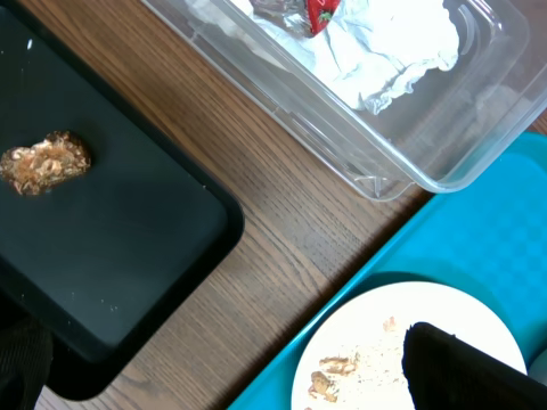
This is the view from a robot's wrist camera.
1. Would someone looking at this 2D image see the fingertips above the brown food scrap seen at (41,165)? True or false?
False.
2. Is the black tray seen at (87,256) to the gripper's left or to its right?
Left.
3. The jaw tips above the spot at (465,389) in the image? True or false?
True.
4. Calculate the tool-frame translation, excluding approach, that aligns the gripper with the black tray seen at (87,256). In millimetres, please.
Left 114 mm, down 95 mm.
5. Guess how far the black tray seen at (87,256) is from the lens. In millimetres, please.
About 296 mm.
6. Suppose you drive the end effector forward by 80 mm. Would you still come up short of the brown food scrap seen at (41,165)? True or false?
True.
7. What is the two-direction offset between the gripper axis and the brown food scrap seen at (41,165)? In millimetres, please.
Left 139 mm, down 21 mm.
